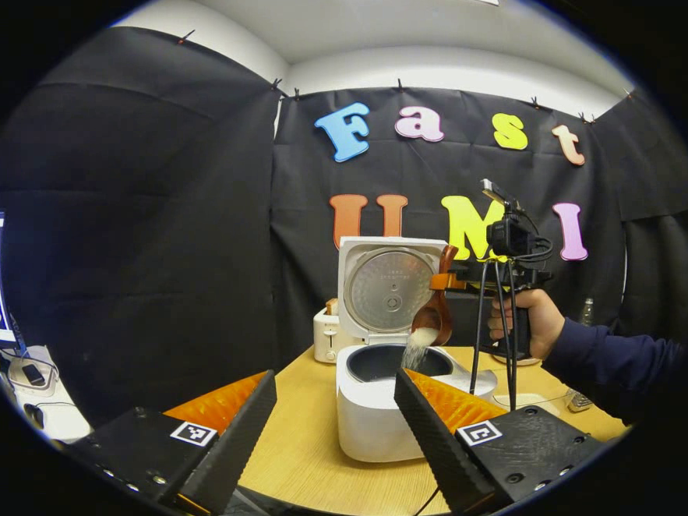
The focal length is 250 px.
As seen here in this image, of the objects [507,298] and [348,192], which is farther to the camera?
[348,192]

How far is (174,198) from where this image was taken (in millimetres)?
641

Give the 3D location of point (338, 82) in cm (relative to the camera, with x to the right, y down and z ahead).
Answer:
(-3.2, -108.7, 102.8)

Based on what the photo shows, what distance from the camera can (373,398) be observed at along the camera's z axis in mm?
249

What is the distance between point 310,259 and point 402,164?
2.006ft

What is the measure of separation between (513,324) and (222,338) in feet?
2.887

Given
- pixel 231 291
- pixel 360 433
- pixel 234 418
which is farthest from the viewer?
pixel 231 291

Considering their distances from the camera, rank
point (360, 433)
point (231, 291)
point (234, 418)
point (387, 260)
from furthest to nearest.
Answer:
point (231, 291)
point (387, 260)
point (360, 433)
point (234, 418)

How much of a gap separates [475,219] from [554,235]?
1.297 feet

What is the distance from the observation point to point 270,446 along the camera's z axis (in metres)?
0.292

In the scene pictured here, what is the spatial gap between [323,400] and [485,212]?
3.185 feet

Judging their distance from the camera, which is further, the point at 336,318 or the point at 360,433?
the point at 336,318

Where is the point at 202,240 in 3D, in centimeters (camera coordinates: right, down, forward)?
(-47.5, -7.0, 74.1)

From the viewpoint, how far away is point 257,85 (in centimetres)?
86.3

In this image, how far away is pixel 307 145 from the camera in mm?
1054

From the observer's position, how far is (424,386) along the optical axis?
0.117 m

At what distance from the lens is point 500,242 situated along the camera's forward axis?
0.908 feet

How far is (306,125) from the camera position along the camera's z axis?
1.060 metres

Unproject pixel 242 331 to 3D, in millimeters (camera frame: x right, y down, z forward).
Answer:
(-391, 319, 861)

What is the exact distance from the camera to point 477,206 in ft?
3.019

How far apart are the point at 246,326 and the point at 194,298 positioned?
0.260 m

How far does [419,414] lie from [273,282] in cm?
99.4

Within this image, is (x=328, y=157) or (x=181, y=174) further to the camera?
(x=328, y=157)
